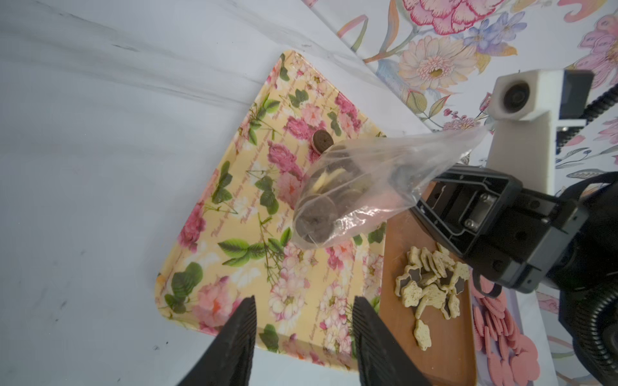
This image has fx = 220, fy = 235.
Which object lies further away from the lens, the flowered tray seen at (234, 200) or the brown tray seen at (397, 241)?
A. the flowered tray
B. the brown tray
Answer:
B.
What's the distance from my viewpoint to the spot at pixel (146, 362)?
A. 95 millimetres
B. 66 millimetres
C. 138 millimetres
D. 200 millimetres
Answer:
C.
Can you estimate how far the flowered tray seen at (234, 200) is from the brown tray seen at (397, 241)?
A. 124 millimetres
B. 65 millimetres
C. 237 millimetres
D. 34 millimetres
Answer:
C.
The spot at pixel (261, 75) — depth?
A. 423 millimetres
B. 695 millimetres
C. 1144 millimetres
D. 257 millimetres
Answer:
D.
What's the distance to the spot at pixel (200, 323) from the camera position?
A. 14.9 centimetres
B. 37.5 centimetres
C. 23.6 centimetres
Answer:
A.
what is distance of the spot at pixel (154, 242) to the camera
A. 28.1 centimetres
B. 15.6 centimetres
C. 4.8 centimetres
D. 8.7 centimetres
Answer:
B.
